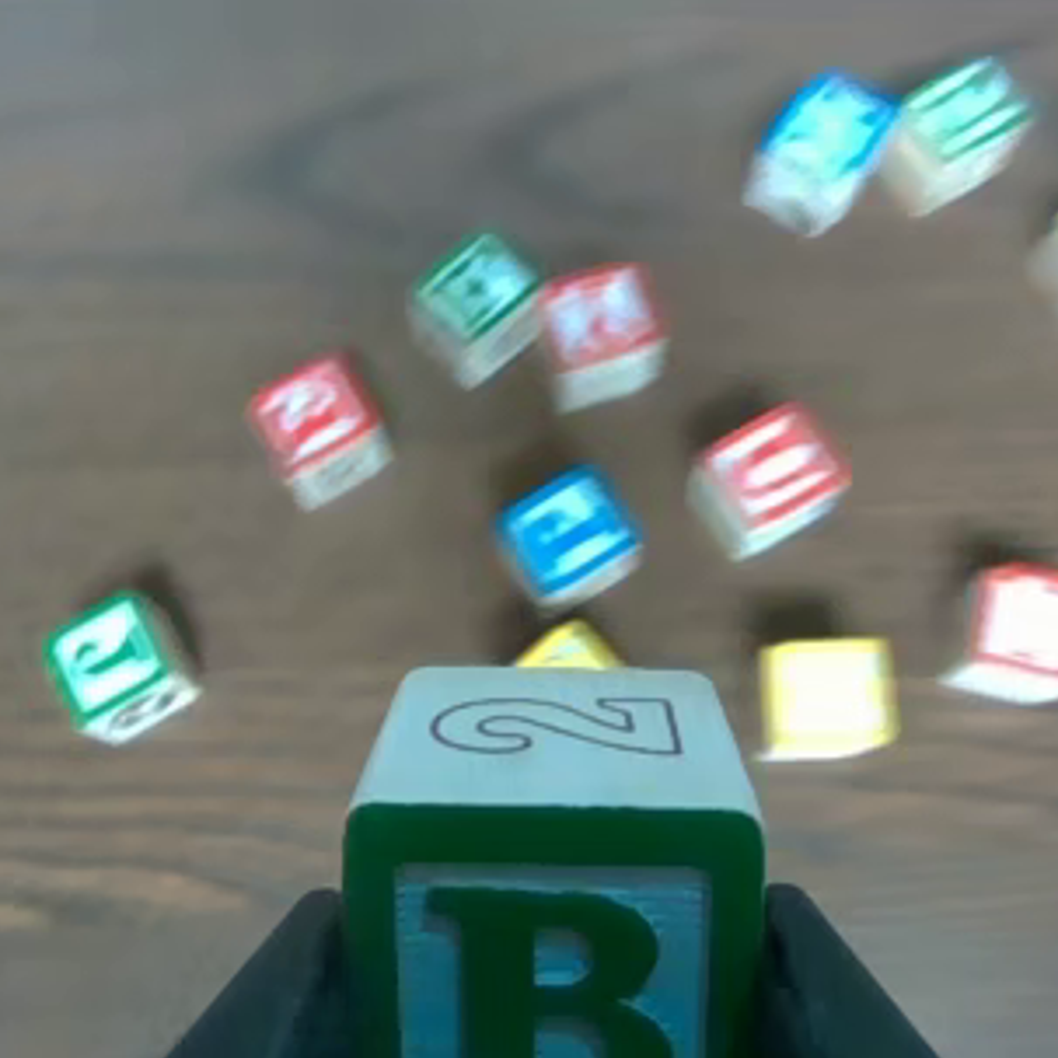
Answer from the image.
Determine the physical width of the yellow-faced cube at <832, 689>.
approx. 1.4 in
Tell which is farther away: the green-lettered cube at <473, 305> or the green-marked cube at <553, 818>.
the green-lettered cube
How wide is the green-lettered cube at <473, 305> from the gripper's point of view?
approx. 1.6 in
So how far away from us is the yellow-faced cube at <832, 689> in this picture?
approx. 12.4 in
